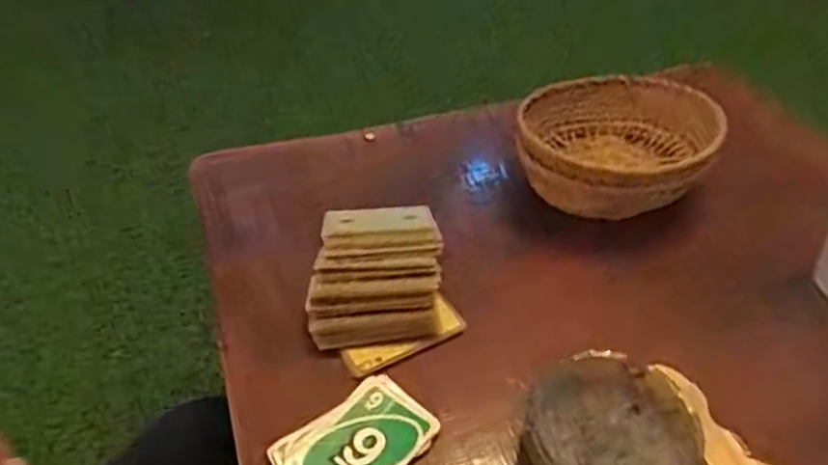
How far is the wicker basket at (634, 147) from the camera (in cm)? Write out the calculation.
Endpoints: (515, 139), (725, 139)
Actual span ≈ 17.9 cm
Span in the image = 725 - 515 = 210 px
Focal length ≈ 660 px
Depth = focal length * actual span / span in the image = 660 * 17.9 / 210 = 56.3 cm
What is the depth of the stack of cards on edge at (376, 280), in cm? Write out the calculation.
Endpoints: (368, 208), (367, 375)
Actual span ≈ 12.4 cm
Span in the image = sqrt((368 - 367)^2 + (375 - 208)^2) = 167 px
Depth = focal length * actual span / span in the image = 660 * 12.4 / 167 = 49.0 cm
